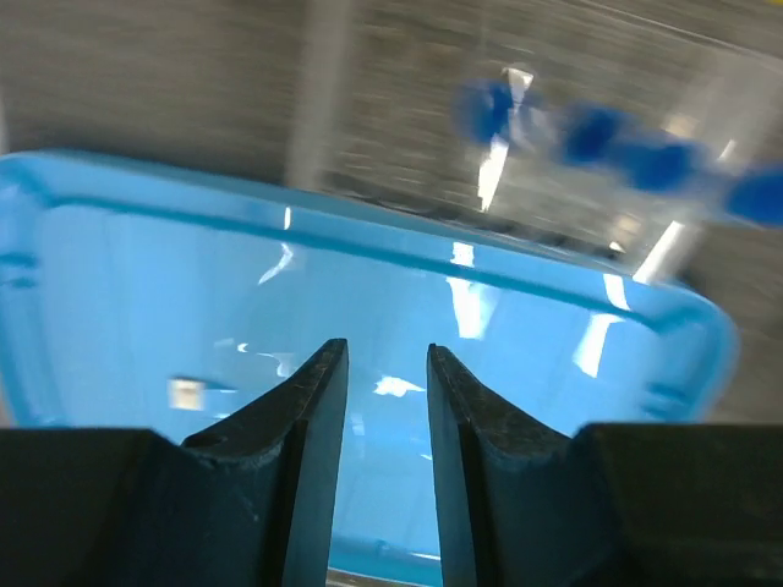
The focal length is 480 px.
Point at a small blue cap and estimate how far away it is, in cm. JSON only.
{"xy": [754, 201], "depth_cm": 10.6}
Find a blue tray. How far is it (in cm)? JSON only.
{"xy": [151, 278], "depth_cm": 21.6}
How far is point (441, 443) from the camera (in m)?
0.107
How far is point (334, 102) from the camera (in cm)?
17.8
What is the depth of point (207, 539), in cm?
4.6
